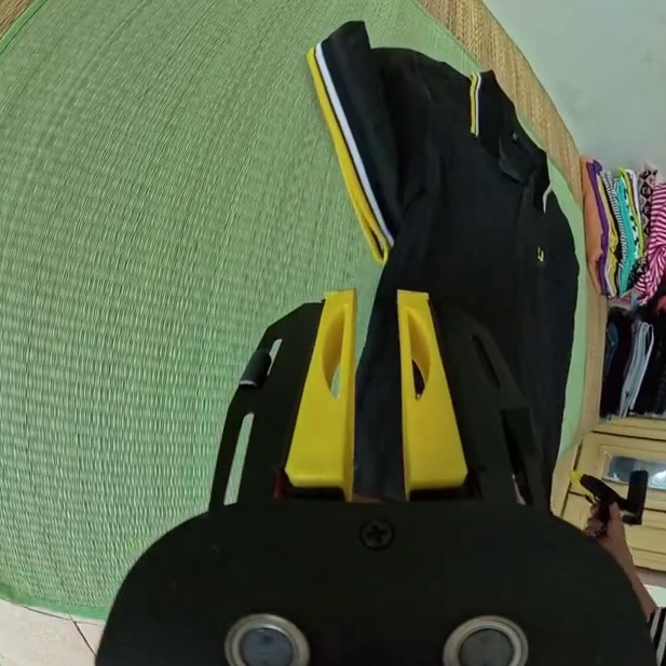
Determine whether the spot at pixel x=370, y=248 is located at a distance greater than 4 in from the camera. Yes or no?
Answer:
Yes.
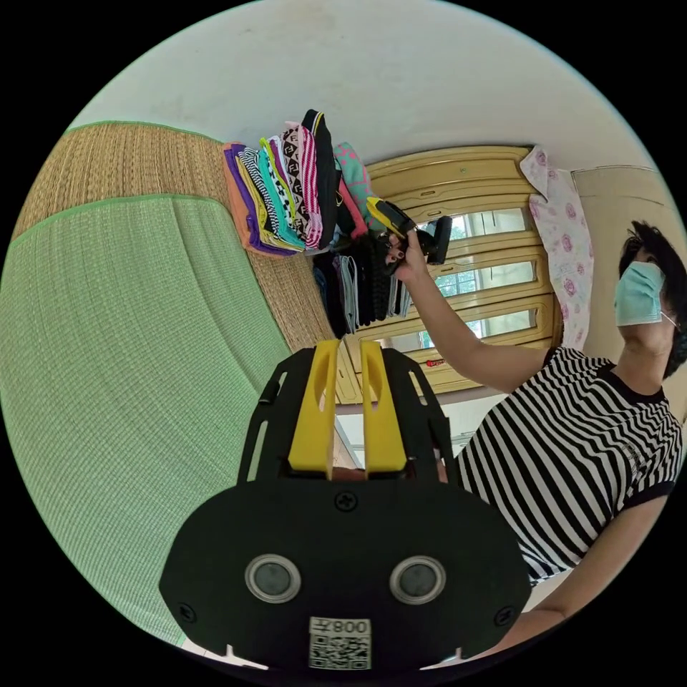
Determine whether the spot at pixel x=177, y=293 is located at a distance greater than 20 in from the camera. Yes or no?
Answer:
No.
